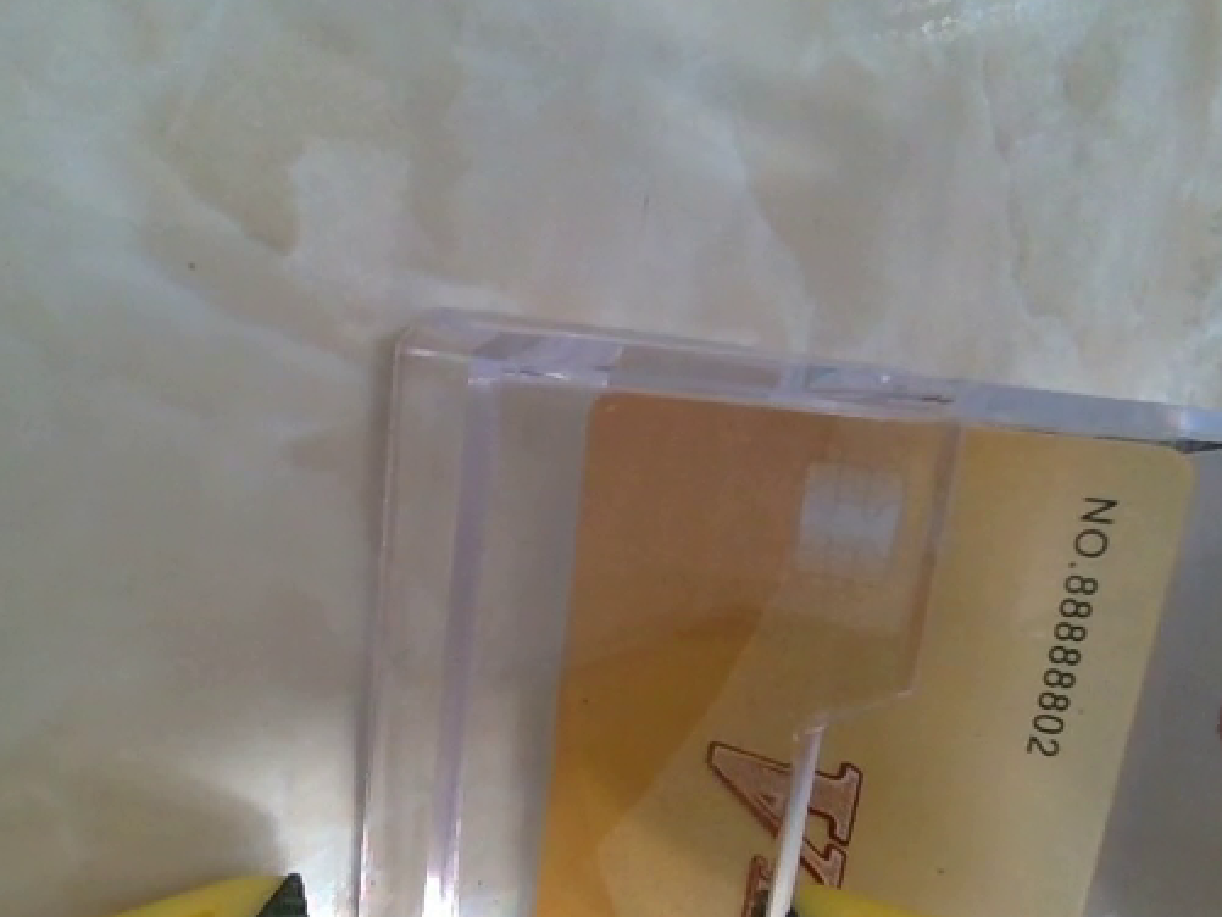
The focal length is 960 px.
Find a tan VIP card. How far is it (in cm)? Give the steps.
Position in the image: (757, 545)
Endpoints: (557, 755), (1104, 822)
Span in pixels = sqrt((1104 - 557)**2 + (822 - 755)**2) = 551 px
Real span ~ 5.3 cm
Distance from the camera = focal length * real span / span in pixels = 960 * 5.3 / 551 = 9.2 cm
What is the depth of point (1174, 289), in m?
0.228
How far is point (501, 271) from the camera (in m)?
0.096
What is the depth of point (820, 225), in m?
0.129
